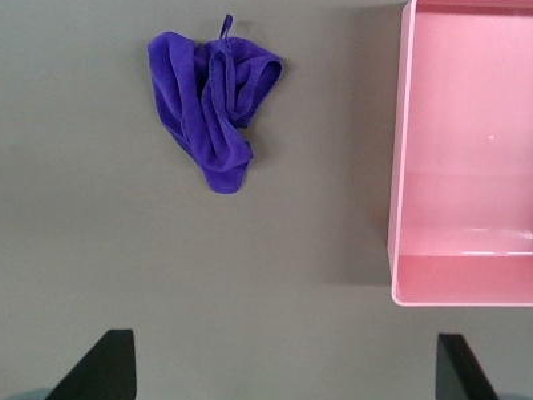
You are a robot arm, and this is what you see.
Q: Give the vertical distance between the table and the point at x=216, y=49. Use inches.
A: about 0.8 in
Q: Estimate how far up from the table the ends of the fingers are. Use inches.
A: about 17.2 in
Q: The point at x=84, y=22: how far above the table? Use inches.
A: about 0.0 in
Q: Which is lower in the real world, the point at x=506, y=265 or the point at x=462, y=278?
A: the point at x=506, y=265
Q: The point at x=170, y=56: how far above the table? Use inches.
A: about 1.8 in
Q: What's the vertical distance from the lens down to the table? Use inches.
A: about 22.8 in
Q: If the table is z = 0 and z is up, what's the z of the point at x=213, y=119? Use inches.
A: about 1.6 in
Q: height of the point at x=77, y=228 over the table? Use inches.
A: about 0.0 in
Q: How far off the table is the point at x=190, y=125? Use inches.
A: about 1.8 in
